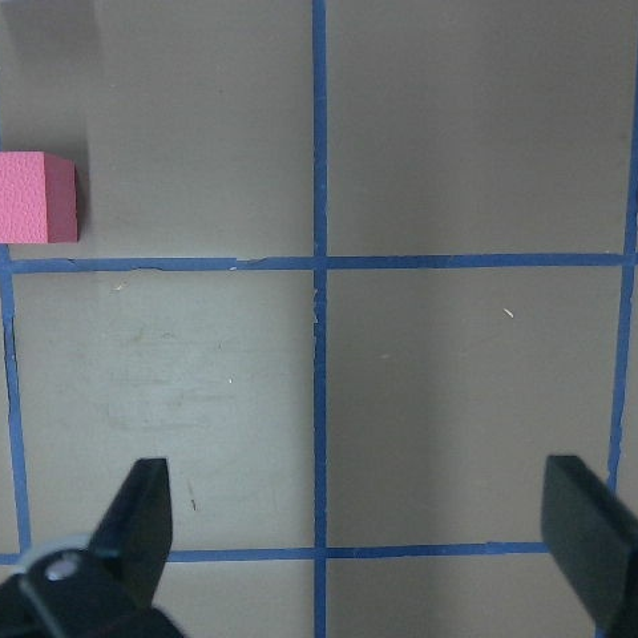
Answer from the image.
Is the pinkish-red block beyond where the jaws end up after a 0.6 m advance along their pointing direction?
Options: No | Yes
-> No
The gripper should point straight at the pinkish-red block. How far must it move in each in-plane direction?
Options: right 0.211 m, down 0.063 m | right 0.211 m, up 0.063 m | left 0.211 m, down 0.063 m | left 0.211 m, up 0.063 m
-> left 0.211 m, up 0.063 m
